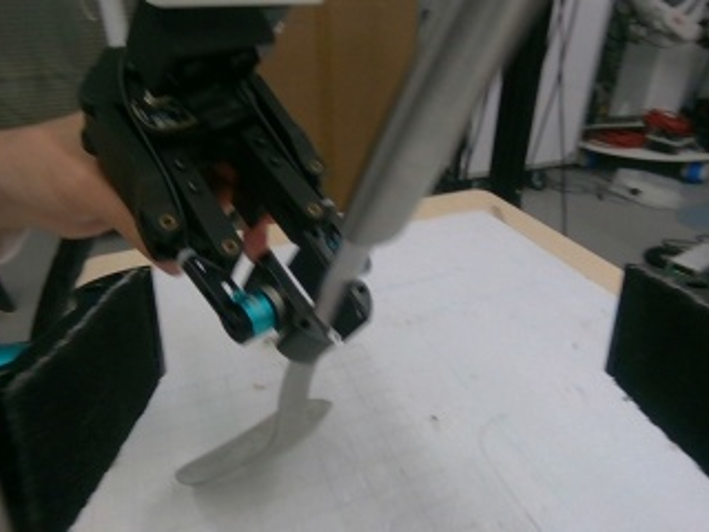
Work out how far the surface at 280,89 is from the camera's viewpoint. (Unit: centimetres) 176.0 centimetres.
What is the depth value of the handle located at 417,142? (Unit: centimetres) 11.3 centimetres.
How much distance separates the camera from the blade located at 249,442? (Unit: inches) 12.7 inches.
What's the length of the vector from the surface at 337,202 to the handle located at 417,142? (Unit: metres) 1.947 metres.
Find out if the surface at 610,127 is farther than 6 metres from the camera No.
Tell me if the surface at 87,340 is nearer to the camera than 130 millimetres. Yes.
